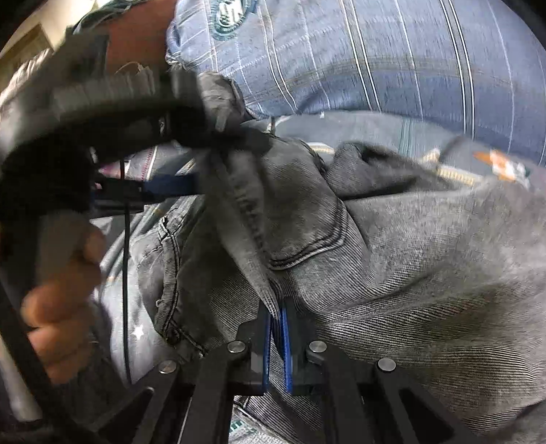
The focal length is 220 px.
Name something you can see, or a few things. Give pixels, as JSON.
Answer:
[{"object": "blue plaid pillow", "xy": [396, 49]}]

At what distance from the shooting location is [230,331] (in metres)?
0.127

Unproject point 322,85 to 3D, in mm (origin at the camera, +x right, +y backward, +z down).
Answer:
(81, -313, -228)

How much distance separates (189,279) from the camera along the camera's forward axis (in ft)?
0.486

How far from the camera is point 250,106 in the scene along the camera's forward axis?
0.420 m

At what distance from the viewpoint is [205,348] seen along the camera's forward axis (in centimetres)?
12.9

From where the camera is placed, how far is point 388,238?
126 millimetres

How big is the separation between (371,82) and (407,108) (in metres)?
0.065

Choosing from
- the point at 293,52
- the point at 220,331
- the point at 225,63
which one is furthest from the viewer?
the point at 225,63

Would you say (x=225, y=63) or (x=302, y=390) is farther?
(x=225, y=63)

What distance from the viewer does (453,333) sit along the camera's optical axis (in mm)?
80

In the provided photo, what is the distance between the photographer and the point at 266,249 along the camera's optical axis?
140mm

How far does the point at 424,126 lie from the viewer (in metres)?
0.250

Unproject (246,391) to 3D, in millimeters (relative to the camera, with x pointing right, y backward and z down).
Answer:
(-10, -61, 59)

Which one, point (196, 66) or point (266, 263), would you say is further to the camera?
point (196, 66)

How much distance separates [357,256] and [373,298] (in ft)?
0.089

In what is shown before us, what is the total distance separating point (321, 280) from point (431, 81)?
31.9 centimetres

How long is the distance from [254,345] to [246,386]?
0.067 feet
